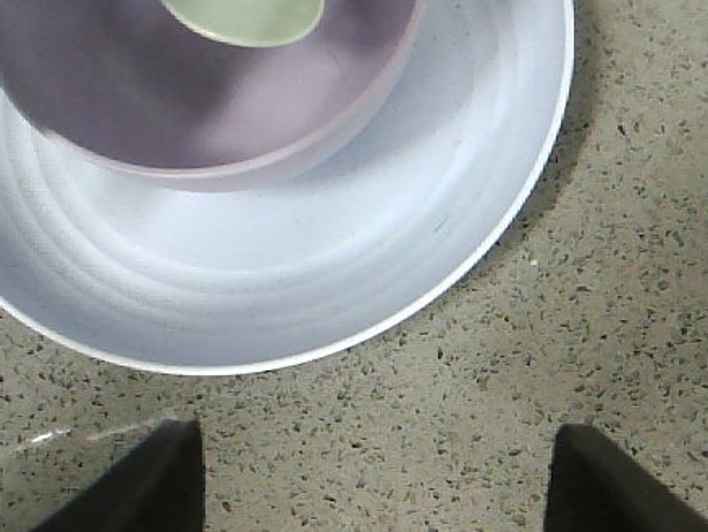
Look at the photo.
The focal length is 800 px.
Can you tell how far point x=301, y=453 is from the camera?
[A] 0.406 m [B] 0.256 m
Answer: [B]
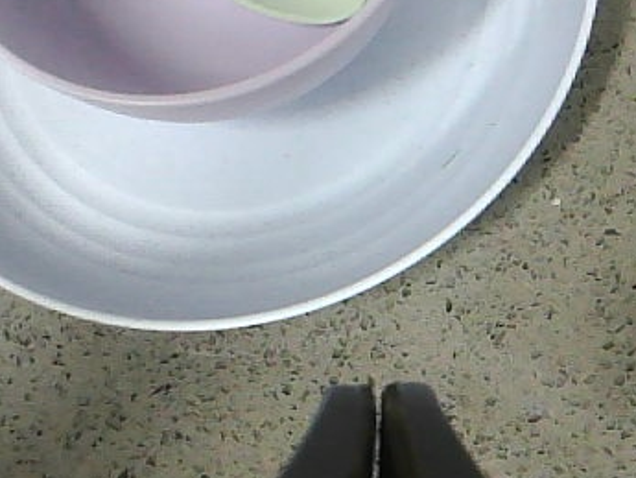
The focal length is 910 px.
Can you tell how far point x=539, y=277 is from the camera?
[A] 0.036 m [B] 0.069 m [C] 0.133 m [D] 0.254 m
Answer: [D]
